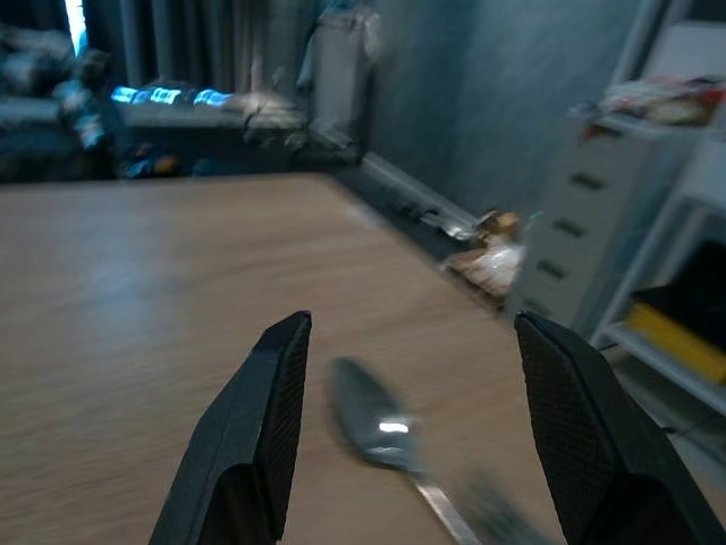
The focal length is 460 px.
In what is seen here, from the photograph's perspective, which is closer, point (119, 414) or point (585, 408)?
point (585, 408)

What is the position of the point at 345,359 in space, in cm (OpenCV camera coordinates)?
(-1.3, 5.6, 28.5)

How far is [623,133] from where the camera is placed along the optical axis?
1.143 meters

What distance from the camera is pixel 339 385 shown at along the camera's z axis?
26.4 centimetres

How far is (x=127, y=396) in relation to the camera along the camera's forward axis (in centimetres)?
24.0

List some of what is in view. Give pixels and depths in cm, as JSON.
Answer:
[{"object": "shiny metal spoon", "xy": [381, 429], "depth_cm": 23.9}]

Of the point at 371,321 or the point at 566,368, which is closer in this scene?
the point at 566,368

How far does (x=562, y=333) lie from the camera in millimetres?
93

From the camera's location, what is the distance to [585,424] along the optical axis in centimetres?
7.4

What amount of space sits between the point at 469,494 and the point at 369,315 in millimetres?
148

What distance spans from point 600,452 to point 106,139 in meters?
1.429

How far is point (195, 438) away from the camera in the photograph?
0.071 metres

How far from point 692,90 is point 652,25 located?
0.362 m

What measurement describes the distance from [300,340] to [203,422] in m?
0.027

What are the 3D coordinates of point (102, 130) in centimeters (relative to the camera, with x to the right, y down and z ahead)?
(-72.2, -37.9, 125.0)

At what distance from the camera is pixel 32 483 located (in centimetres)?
19.4

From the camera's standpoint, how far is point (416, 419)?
24.9 cm

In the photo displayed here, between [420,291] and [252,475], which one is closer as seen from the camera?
[252,475]
